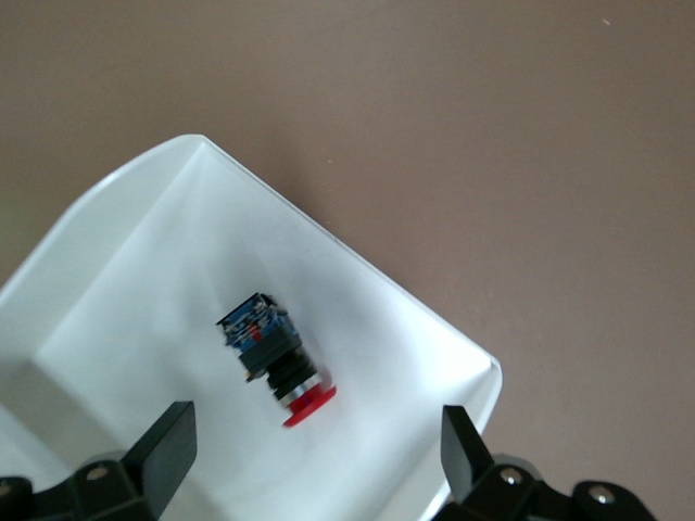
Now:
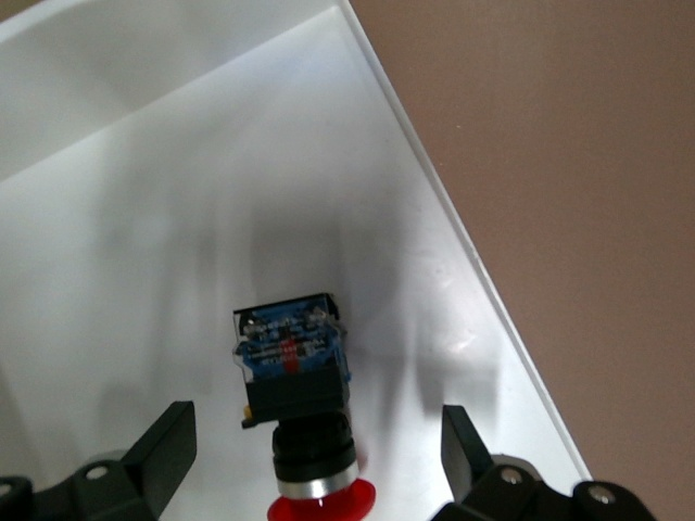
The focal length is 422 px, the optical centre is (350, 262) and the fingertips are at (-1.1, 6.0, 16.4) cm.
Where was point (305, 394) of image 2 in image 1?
[270, 347]
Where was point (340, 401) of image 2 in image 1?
[290, 342]
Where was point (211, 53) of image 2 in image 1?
[141, 206]
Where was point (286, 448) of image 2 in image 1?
[274, 381]
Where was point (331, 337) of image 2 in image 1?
[271, 312]
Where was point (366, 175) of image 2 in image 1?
[260, 223]
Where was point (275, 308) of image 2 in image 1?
[236, 312]
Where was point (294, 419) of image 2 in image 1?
[272, 363]
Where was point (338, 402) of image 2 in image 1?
[289, 343]
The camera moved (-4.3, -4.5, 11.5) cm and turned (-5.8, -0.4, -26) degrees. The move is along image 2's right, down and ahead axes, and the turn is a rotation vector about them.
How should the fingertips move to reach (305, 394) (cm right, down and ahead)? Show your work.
In image 1: (270, 347)
Lens distortion: small
With the camera's turn undone = (270, 347) rotated by (5.8, 0.4, 26) degrees = (254, 262)
Disparity in y = 262 - 394 = -132 px
Pixels from centre = 262 - 262 = 0 px
Depth = (focal length * move down - pixels from centre * move ahead) / disparity = (422 * (-4.5) - 0 * 11.5) / (-132) = (-1899 - 0) / (-132) = -1899 / (-132) = 14.4 cm
Right of the camera = (x - centre x) * depth / focal length = (305 - 350) * 14.4 / 422 = -1.5 cm
Down from the camera = (y - centre y) * depth / focal length = (394 - 262) * 14.4 / 422 = 4.5 cm
From the fingertips = (right, down, depth) - fingertips = (-1.5, 4.5, 14.4) - (-1.1, 6.0, 16.4) = (-0.4, -1.5, -2.0) cm
Between the fingers? maybe
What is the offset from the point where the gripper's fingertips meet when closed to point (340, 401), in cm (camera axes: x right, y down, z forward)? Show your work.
In image 1: (290, 342)
Lens distortion: small
With the camera's turn undone = (290, 342) rotated by (5.8, 0.4, 26) degrees = (274, 267)
Disparity in y = 267 - 401 = -134 px
Pixels from centre = 267 - 262 = 5 px
Depth = (focal length * move down - pixels from centre * move ahead) / disparity = (422 * (-4.5) - 5 * 11.5) / (-134) = (-1899 - 57.5) / (-134) = -1956.5 / (-134) = 14.6 cm
Right of the camera = (x - centre x) * depth / focal length = (340 - 350) * 14.6 / 422 = -0.3 cm
Down from the camera = (y - centre y) * depth / focal length = (401 - 262) * 14.6 / 422 = 4.8 cm
From the fingertips = (right, down, depth) - fingertips = (-0.3, 4.8, 14.6) - (-1.1, 6.0, 16.4) = (0.8, -1.2, -1.8) cm
Between the fingers? maybe
